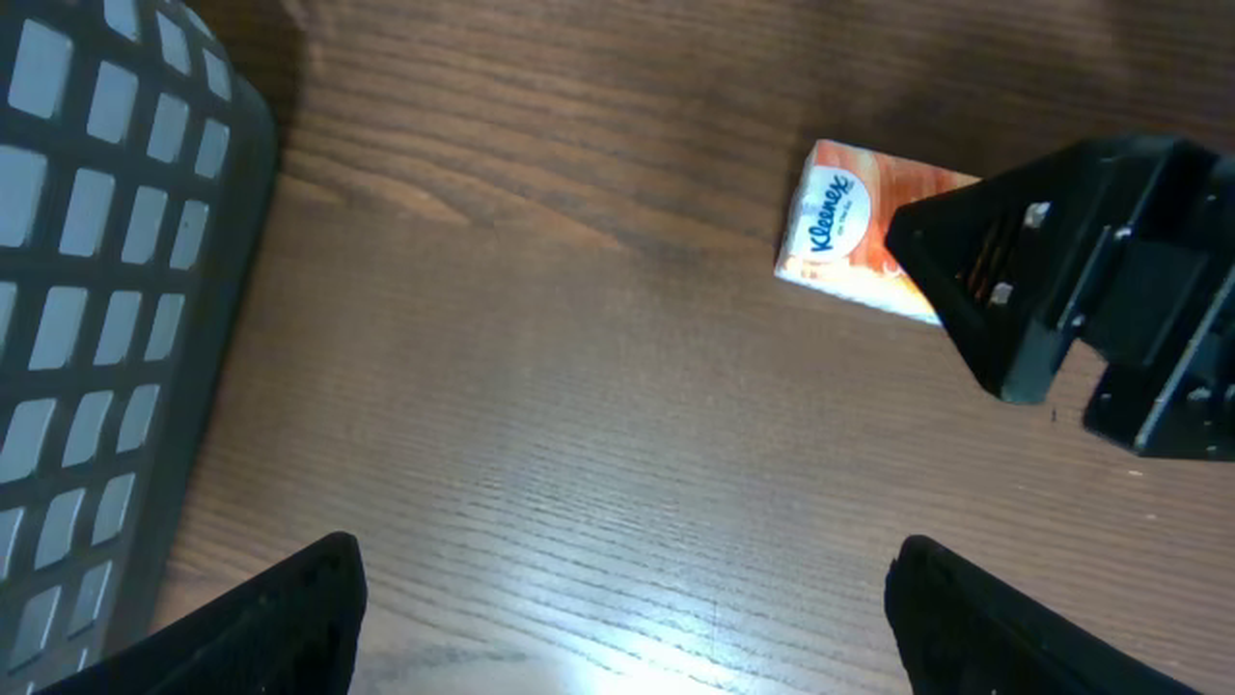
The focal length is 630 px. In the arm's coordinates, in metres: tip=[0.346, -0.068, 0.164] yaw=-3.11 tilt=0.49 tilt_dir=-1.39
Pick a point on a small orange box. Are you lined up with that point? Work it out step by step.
Small orange box: pixel (859, 182)
Where the gripper would land: (651, 438)
Error right in the picture ~ 0.077 m
Error up in the picture ~ 0.100 m
Picture right, in the arm's axes = (cos(yaw), sin(yaw)) = (cos(-3.11), sin(-3.11)) = (-1.000, -0.032)
Picture up, in the arm's axes = (-sin(yaw), cos(yaw)) = (0.032, -1.000)
Move = error right * picture right + error up * picture up = 0.077 * (-1.000, -0.032) + 0.100 * (0.032, -1.000) = (-0.074, -0.102) m
New position = tip + move = (0.346, -0.068) + (-0.074, -0.102) = (0.272, -0.170) m
Length of the move = sqrt((-0.074)**2 + (-0.102)**2) = 0.126 m
Lined up (within 0.02 m)? 0.126 >= 0.02, so no
